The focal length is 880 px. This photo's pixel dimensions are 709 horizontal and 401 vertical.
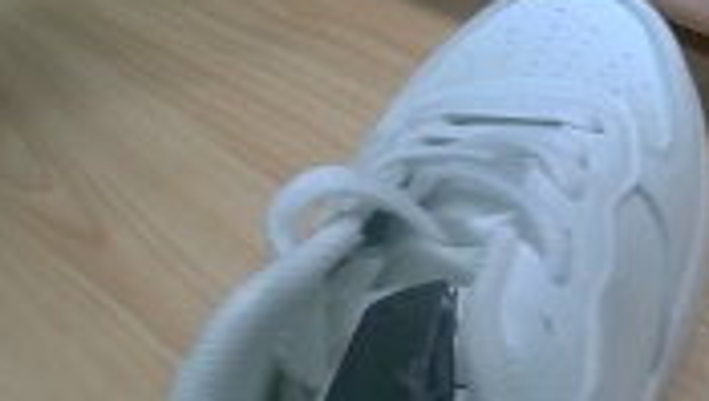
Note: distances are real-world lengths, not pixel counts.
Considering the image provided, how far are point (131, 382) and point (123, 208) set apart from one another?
77 millimetres

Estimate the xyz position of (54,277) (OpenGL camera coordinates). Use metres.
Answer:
(-0.097, -0.026, -0.312)

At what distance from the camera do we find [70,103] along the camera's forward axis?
1.246 ft

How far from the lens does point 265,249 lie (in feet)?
0.976

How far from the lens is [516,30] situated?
247 mm

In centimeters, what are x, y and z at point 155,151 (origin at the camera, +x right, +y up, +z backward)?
(-7.0, 1.7, -34.6)

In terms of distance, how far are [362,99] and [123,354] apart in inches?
4.95

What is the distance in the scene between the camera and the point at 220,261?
0.979 feet

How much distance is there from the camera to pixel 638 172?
196 millimetres

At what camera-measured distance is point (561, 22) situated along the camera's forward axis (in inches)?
9.68

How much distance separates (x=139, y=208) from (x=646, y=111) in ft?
0.607

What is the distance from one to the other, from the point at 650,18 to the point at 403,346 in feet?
0.610

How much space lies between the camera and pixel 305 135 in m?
0.332

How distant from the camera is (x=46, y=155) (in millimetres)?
360

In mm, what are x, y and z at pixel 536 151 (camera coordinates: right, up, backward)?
(40, 11, -190)

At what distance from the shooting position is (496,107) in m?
0.210

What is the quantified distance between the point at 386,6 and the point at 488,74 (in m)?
0.158
